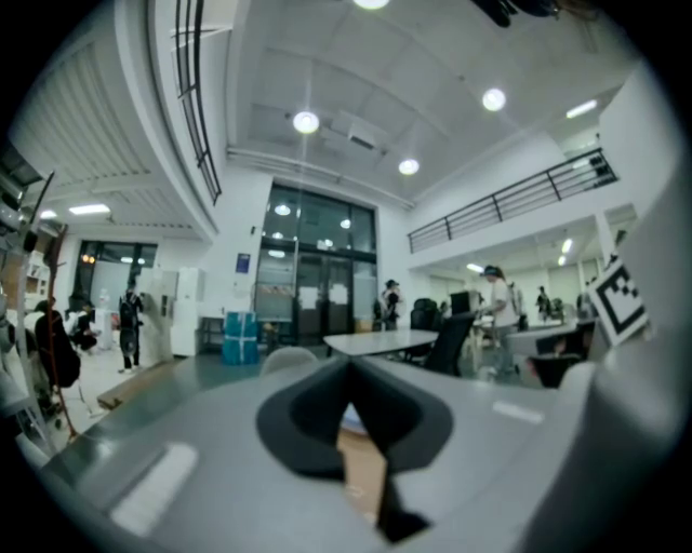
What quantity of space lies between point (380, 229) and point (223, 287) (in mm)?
4569

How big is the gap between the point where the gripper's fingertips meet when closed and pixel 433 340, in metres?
1.487

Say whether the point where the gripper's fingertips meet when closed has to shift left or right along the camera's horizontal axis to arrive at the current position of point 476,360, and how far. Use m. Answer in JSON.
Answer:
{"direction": "right", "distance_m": 1.849}

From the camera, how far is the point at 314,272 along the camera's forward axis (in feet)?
13.615

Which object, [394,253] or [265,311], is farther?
[394,253]

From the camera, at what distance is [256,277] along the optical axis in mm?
3408

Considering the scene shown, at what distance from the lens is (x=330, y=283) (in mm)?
4311

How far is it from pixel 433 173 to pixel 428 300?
16.277 feet

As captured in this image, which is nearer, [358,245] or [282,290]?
[282,290]

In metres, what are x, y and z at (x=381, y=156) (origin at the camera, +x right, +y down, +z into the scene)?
(1.047, -3.777, 4.325)

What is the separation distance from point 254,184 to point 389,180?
4.455 meters

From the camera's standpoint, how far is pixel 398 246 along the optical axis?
208.11 inches

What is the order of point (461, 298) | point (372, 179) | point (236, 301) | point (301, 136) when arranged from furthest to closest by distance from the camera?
1. point (372, 179)
2. point (301, 136)
3. point (236, 301)
4. point (461, 298)

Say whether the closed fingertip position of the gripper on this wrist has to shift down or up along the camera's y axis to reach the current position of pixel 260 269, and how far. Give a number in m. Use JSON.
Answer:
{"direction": "up", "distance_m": 0.229}

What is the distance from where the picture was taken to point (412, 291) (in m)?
5.191

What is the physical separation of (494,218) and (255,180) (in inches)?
244.64

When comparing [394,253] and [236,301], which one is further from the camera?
[394,253]

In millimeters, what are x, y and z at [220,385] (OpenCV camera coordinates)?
(-1542, 1313, 1449)

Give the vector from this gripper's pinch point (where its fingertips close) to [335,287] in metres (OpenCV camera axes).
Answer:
(-0.324, 0.240, 4.245)

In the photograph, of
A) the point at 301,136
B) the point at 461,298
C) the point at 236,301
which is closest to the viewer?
the point at 461,298

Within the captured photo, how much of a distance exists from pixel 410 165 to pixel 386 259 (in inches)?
111.77

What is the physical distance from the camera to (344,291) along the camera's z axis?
4461 millimetres

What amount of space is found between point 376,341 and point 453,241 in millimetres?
4003

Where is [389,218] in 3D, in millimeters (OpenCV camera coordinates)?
(1472, -2036, 5381)

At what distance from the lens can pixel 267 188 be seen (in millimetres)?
3697

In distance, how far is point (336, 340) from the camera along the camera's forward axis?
1.374m

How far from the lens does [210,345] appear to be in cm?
249.6
